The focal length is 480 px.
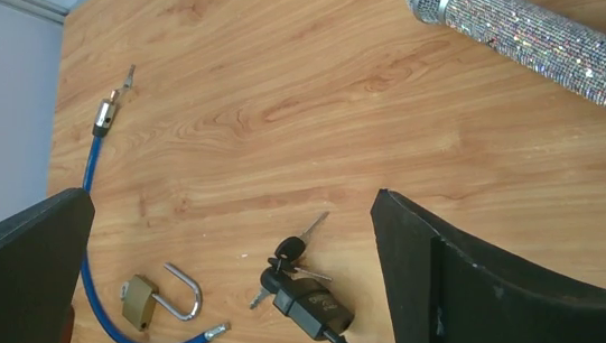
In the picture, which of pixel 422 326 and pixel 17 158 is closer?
pixel 422 326

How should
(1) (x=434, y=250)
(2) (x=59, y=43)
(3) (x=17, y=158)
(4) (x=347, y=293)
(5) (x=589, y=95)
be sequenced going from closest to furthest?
(1) (x=434, y=250) < (5) (x=589, y=95) < (4) (x=347, y=293) < (3) (x=17, y=158) < (2) (x=59, y=43)

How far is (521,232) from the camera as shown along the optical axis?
357mm

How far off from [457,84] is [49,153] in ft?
2.643

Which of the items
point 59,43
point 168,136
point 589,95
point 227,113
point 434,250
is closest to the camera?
point 434,250

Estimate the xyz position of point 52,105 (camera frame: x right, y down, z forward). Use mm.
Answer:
(-512, -133, 919)

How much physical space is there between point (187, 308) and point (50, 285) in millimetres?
471

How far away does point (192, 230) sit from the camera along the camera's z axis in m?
0.574

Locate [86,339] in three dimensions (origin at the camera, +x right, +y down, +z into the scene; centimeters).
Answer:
(-31.7, 24.5, 68.2)

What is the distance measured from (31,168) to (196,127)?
479mm

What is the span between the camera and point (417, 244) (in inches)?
4.43

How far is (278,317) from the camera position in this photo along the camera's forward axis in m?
0.476

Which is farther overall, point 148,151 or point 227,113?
point 148,151

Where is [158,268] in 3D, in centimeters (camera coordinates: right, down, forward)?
(-18.6, 12.4, 60.5)

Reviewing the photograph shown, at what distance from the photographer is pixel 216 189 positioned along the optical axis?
1.832 feet

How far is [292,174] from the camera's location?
49.1 cm

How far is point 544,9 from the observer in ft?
1.102

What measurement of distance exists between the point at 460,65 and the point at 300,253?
219 mm

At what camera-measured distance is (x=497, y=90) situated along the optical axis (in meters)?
0.380

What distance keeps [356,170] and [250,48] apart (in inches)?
8.35

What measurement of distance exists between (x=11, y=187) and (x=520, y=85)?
0.850 meters

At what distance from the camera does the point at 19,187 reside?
0.852m

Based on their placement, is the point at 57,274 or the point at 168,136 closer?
the point at 57,274
